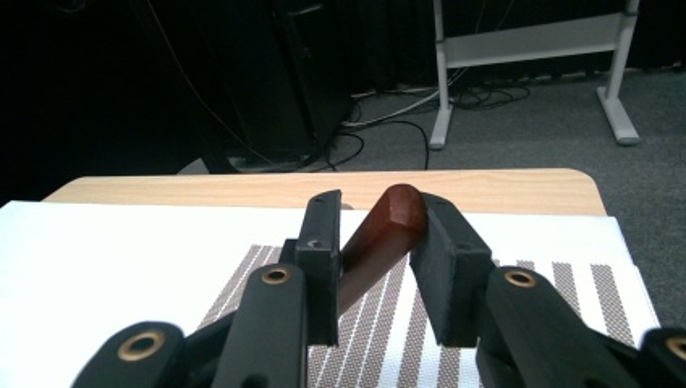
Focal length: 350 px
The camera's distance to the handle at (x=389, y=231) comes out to 0.091 metres.
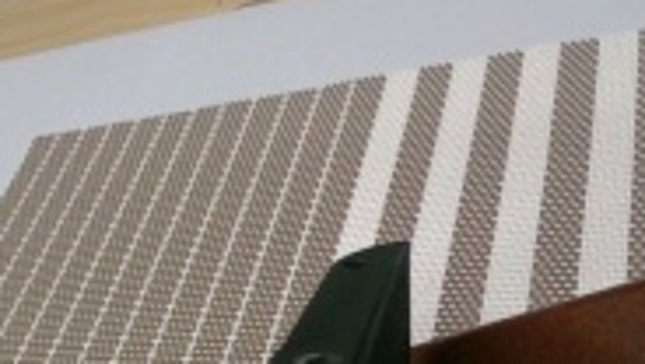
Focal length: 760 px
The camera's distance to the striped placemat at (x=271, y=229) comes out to 0.226 metres.
